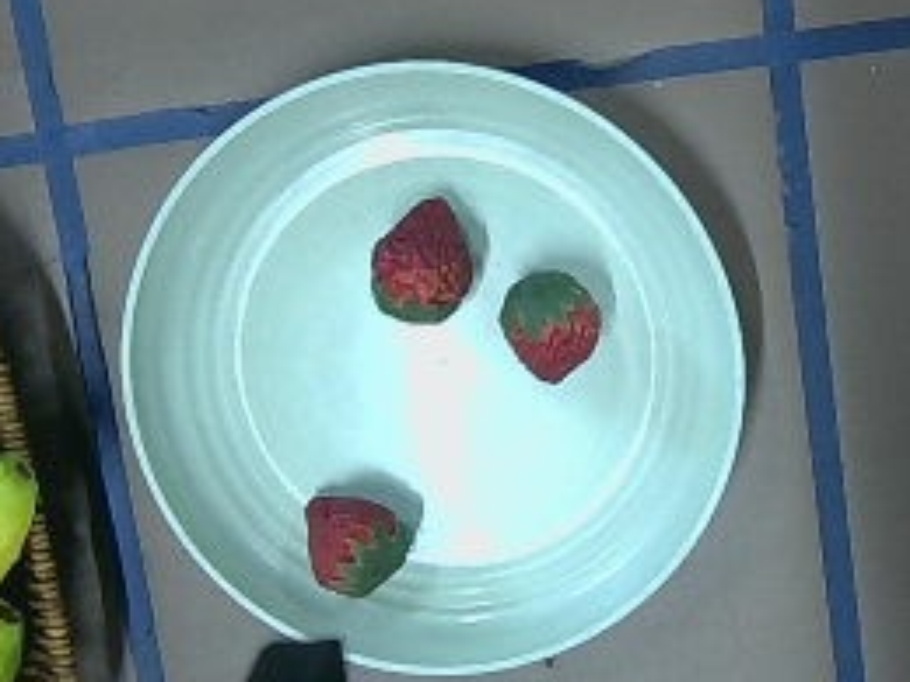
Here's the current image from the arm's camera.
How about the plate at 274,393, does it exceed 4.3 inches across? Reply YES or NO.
YES
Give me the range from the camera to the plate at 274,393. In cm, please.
54.0
